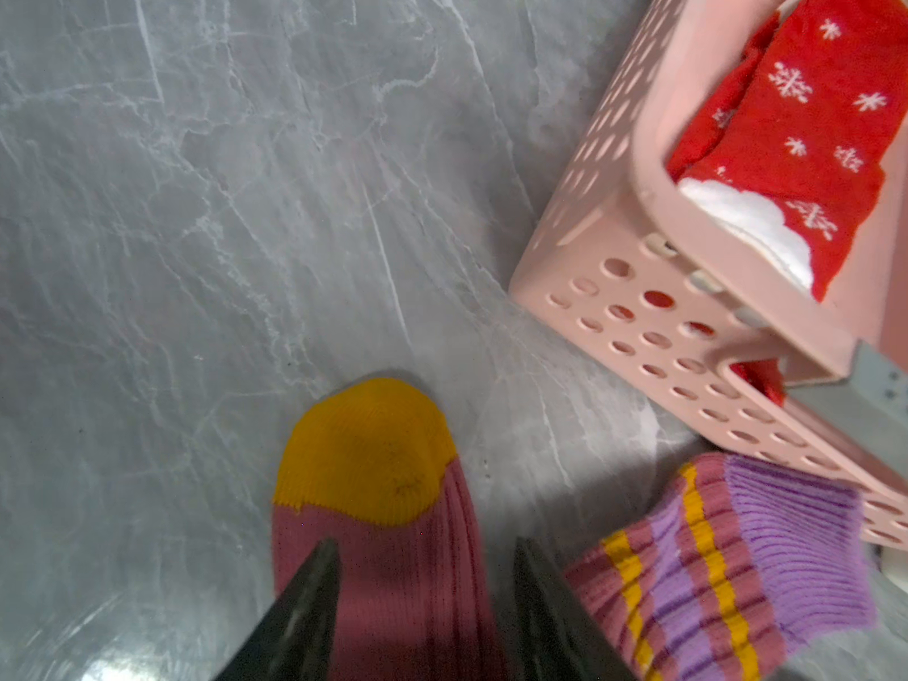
Nearer to the end effector: the mustard-toed maroon sock @ (372, 466) or the pink basket @ (644, 329)? The mustard-toed maroon sock
